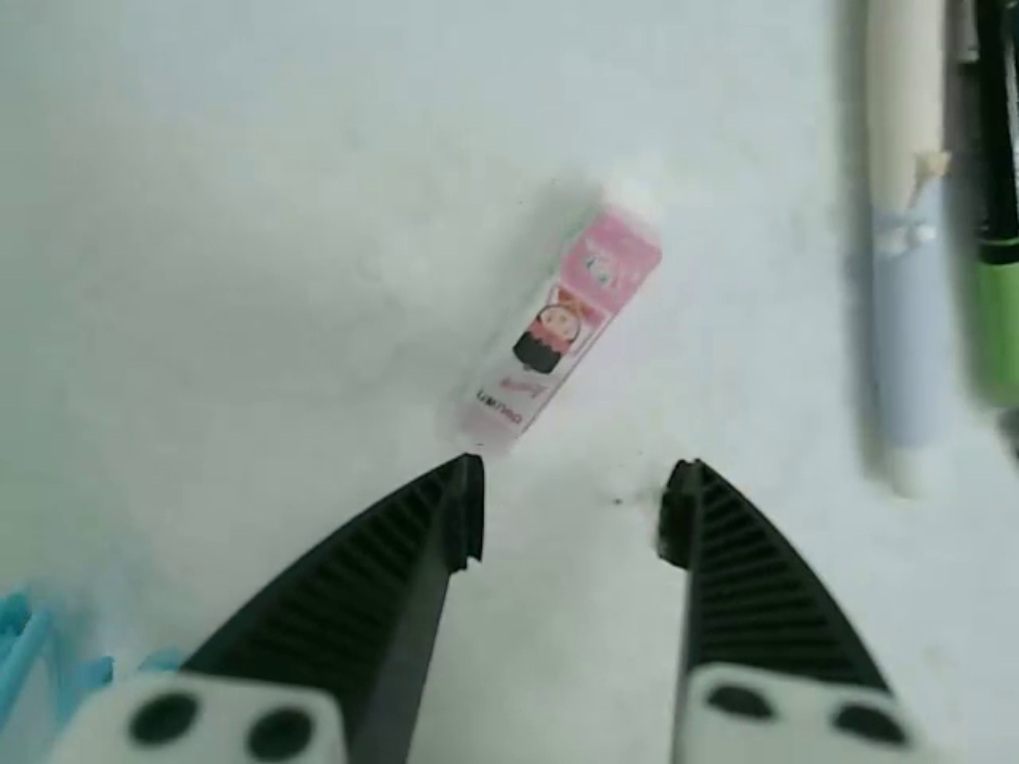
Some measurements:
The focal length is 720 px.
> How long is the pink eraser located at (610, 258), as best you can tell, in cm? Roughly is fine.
Roughly 7 cm at its longest.
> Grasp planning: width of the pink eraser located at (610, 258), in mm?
17 mm, roughly.
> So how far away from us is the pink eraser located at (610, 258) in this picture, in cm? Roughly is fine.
Around 16 cm.
